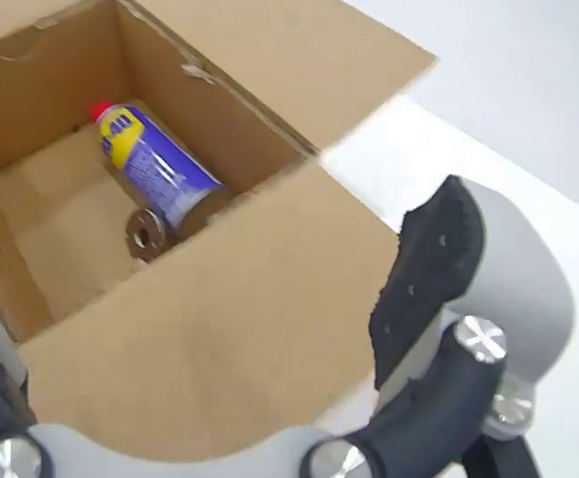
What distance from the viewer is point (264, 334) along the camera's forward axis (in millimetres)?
251

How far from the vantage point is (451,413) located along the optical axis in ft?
0.245

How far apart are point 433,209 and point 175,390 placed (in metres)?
0.182

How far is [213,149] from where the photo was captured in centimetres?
44.6

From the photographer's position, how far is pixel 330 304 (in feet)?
0.858

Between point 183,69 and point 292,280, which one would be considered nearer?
point 292,280

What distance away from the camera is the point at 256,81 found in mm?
340

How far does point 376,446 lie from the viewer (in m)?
0.070

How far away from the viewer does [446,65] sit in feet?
5.258

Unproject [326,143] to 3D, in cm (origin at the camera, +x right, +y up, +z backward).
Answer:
(2.5, 6.5, -31.3)

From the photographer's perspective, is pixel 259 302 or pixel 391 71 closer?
pixel 259 302

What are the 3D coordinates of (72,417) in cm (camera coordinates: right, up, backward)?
(-11.3, -9.5, -22.4)

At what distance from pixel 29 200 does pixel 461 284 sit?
48.5 centimetres

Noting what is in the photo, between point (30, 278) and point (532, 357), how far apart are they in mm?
422

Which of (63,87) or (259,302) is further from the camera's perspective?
(63,87)

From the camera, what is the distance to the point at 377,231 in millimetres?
284

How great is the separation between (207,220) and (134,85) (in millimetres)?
233

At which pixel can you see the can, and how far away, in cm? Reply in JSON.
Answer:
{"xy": [150, 157], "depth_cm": 40.8}
